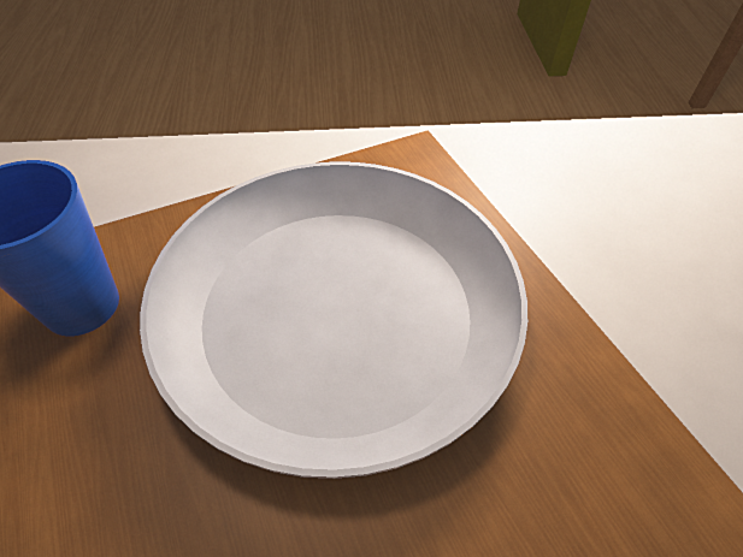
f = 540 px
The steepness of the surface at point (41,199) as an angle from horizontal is 84°.
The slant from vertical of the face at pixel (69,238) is 6°.
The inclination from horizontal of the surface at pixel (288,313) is 0°.
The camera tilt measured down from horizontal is 52°.
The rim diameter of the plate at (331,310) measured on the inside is 24.6 cm.
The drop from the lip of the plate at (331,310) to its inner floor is 2.9 cm.
